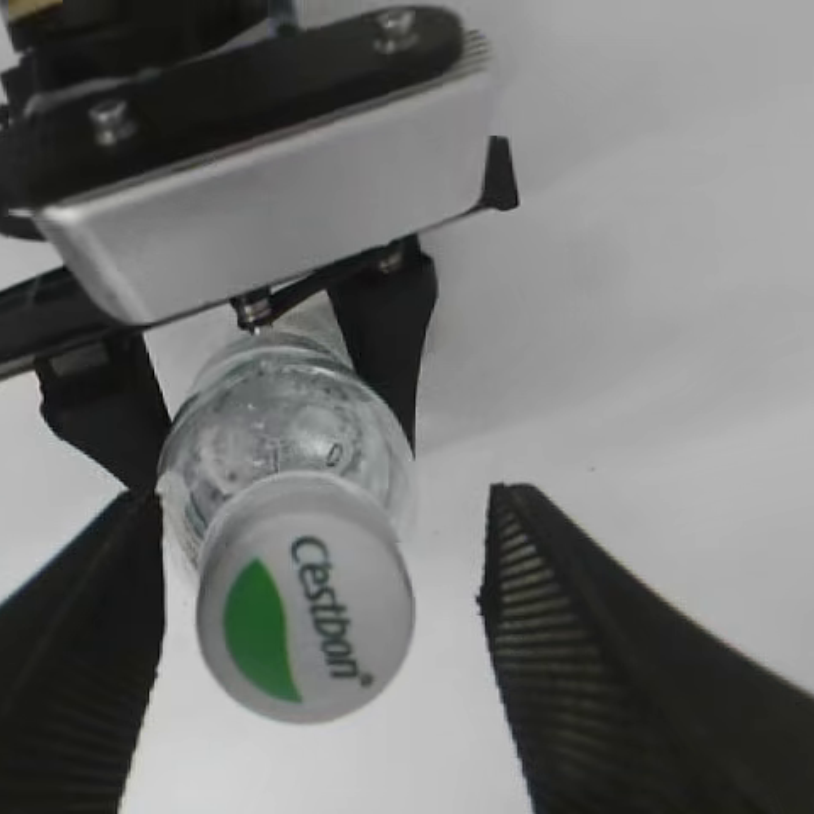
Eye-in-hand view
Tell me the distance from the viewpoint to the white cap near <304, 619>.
I'd say 11.2 centimeters.
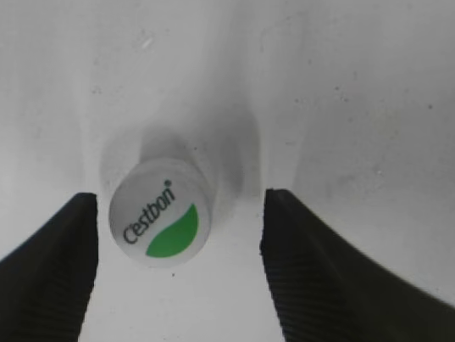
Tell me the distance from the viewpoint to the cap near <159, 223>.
I'd say 11.9 centimeters.
